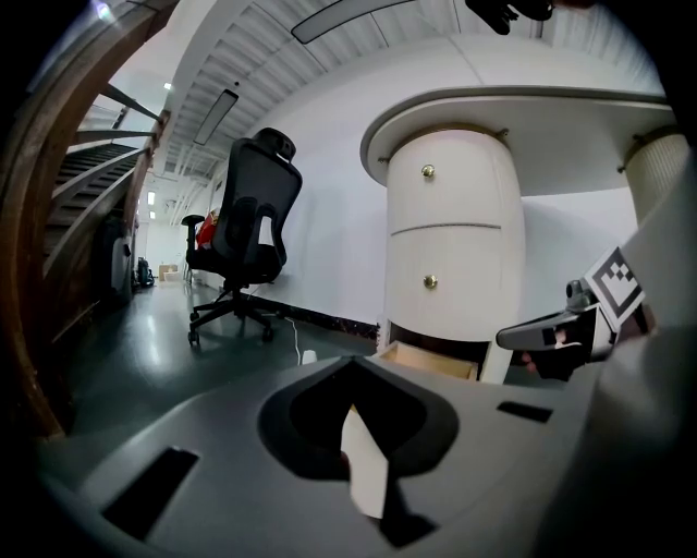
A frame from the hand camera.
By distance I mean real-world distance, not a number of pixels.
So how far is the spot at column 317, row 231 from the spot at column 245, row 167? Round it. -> 0.57m.
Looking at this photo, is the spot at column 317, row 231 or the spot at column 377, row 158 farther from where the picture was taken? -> The spot at column 317, row 231.
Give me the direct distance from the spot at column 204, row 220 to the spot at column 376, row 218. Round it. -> 0.93m.
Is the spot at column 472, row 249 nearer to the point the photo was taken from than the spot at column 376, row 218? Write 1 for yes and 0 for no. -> 1
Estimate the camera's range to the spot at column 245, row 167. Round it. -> 0.64m.
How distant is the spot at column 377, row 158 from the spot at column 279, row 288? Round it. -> 1.15m.
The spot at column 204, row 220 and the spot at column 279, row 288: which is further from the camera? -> The spot at column 279, row 288.
